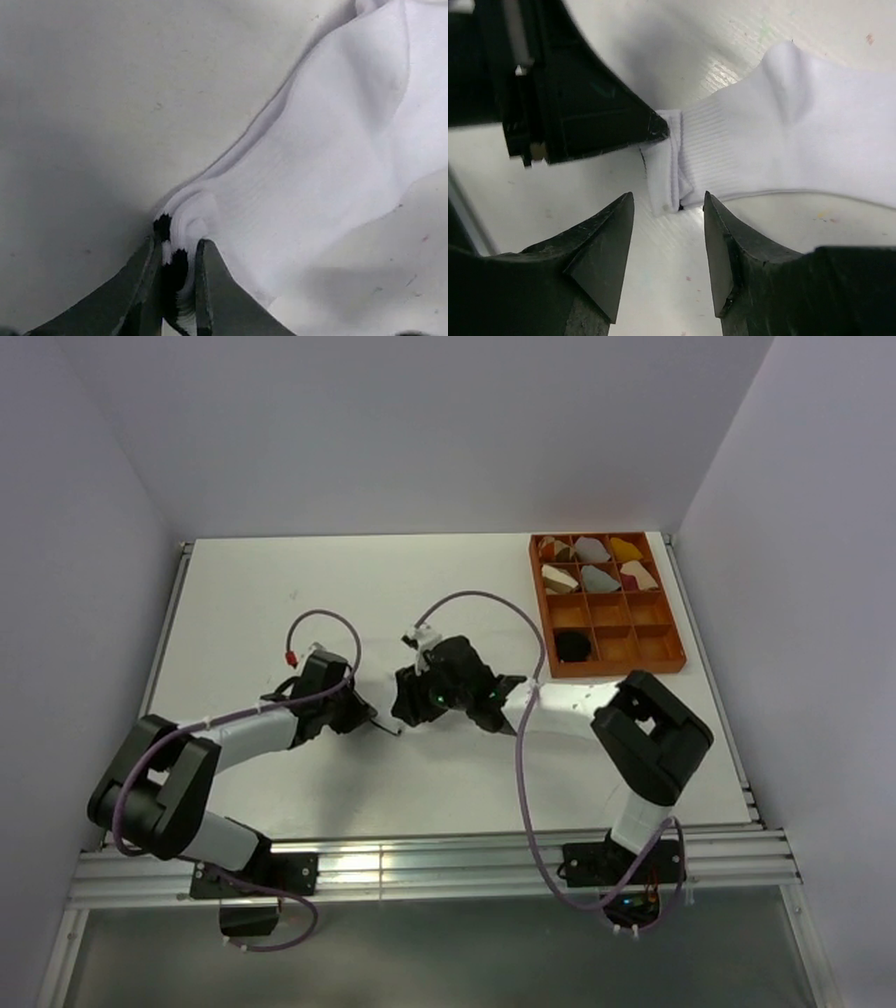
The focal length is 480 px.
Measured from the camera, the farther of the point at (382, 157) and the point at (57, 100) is the point at (382, 157).
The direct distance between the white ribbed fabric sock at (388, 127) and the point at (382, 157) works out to 13 millimeters.
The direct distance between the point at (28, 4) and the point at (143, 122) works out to 44 millimeters.
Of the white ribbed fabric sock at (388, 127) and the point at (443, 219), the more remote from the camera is the point at (443, 219).
